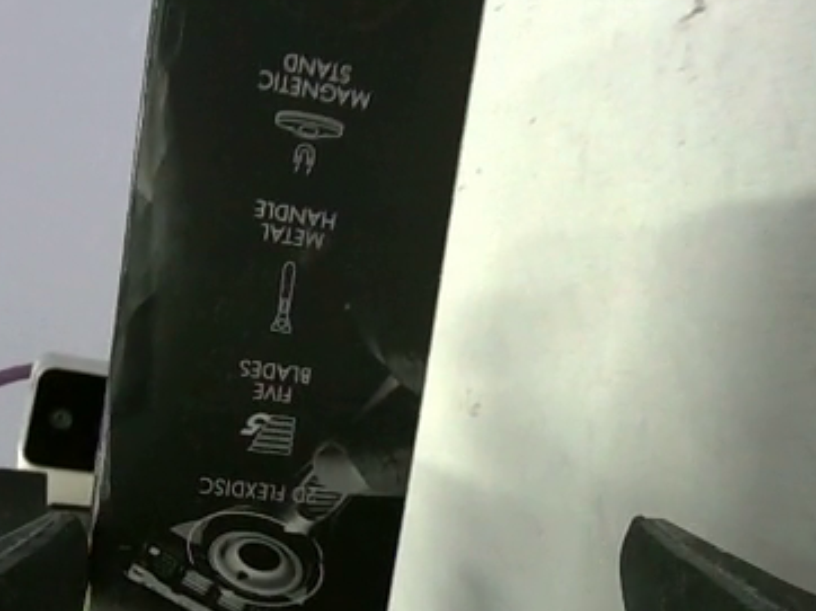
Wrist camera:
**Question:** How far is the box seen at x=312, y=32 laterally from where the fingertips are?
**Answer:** 0.004 meters left.

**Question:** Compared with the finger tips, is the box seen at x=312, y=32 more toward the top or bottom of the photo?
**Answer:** Top.

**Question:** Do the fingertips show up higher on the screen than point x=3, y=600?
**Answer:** Yes.

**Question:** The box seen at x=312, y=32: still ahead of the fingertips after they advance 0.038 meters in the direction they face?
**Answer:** Yes.

